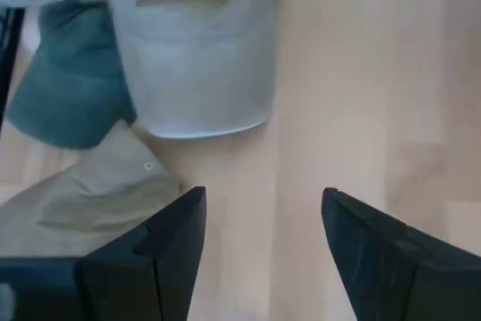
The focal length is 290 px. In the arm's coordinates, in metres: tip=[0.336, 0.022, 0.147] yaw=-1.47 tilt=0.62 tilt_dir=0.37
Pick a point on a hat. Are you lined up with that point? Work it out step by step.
Hat: pixel (72, 99)
Going straight down, the gripper lands at: (280, 221)
Error right in the picture ~ -0.191 m
Error up in the picture ~ 0.115 m
Picture right, in the arm's axes = (cos(yaw), sin(yaw)) = (cos(-1.47), sin(-1.47)) = (0.101, -0.995)
Picture up, in the arm's axes = (-sin(yaw), cos(yaw)) = (0.995, 0.101)
Move = error right * picture right + error up * picture up = -0.191 * (0.101, -0.995) + 0.115 * (0.995, 0.101) = (0.095, 0.202) m
New position = tip + move = (0.336, 0.022) + (0.095, 0.202) = (0.431, 0.224) m
Distance to move = sqrt(0.095**2 + 0.202**2) = 0.223 m
Lined up (within 0.02 m)? 0.223 >= 0.02, so no
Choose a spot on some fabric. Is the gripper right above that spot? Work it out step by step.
Fabric: pixel (195, 44)
Going straight down, the gripper lands at: (280, 221)
Error right in the picture ~ -0.059 m
Error up in the picture ~ 0.138 m
Picture right, in the arm's axes = (cos(yaw), sin(yaw)) = (cos(-1.47), sin(-1.47)) = (0.101, -0.995)
Picture up, in the arm's axes = (-sin(yaw), cos(yaw)) = (0.995, 0.101)
Move = error right * picture right + error up * picture up = -0.059 * (0.101, -0.995) + 0.138 * (0.995, 0.101) = (0.131, 0.073) m
New position = tip + move = (0.336, 0.022) + (0.131, 0.073) = (0.467, 0.095) m
Distance to move = sqrt(0.131**2 + 0.073**2) = 0.150 m
Lined up (within 0.02 m)? 0.150 >= 0.02, so no
